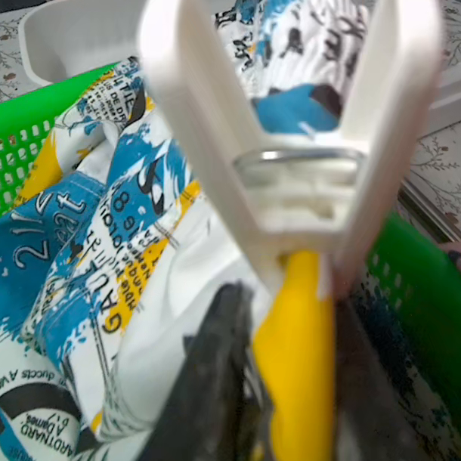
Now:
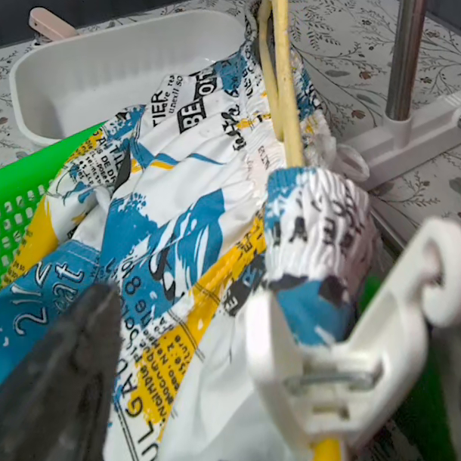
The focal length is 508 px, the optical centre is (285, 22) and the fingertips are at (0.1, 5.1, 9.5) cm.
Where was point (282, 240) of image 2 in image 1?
[271, 59]
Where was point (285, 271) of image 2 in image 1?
[272, 86]
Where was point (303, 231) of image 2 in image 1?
[298, 44]
